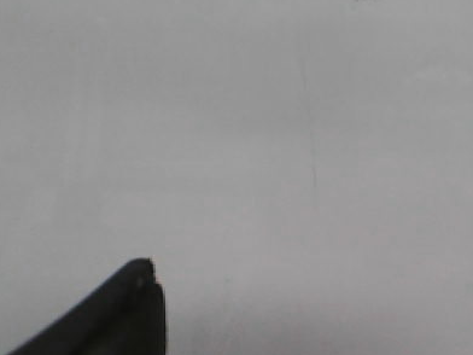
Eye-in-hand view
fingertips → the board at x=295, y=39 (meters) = 0.191
